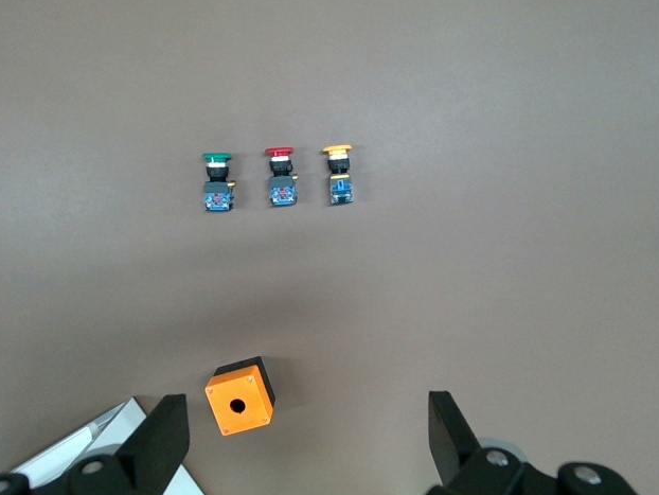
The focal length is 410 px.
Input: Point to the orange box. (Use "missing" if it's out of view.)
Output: [238, 396]
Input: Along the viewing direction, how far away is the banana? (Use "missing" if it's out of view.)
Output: missing
